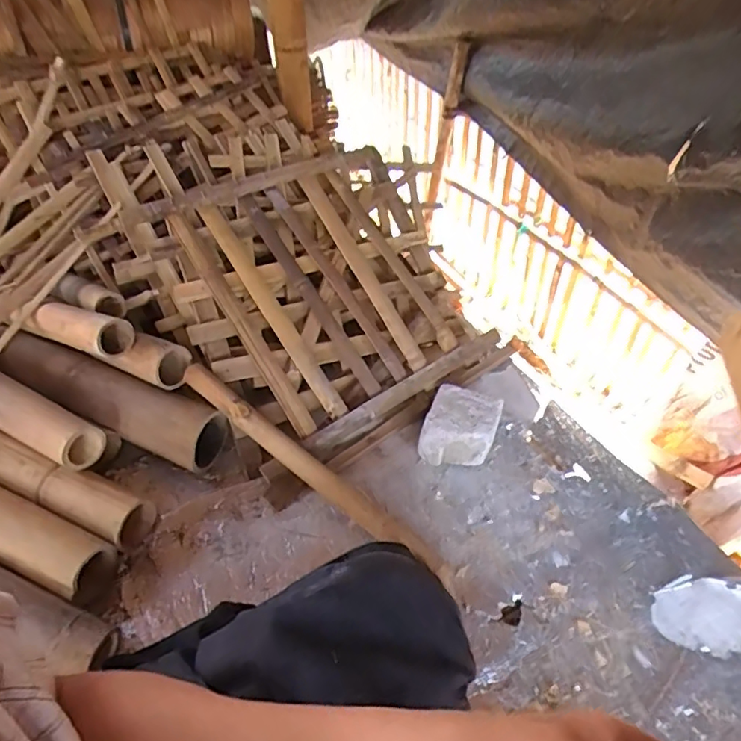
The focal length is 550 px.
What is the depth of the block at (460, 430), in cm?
95.8
